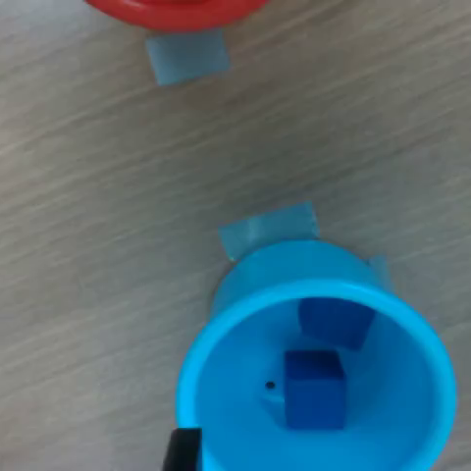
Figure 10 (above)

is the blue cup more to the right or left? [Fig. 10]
Right.

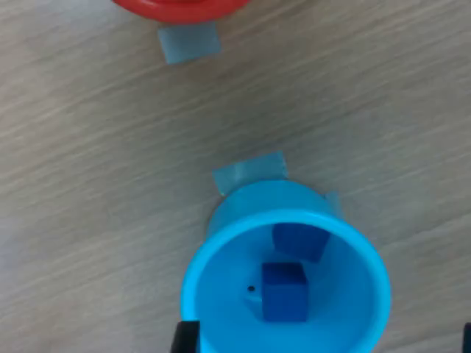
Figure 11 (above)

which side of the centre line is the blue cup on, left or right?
Right.

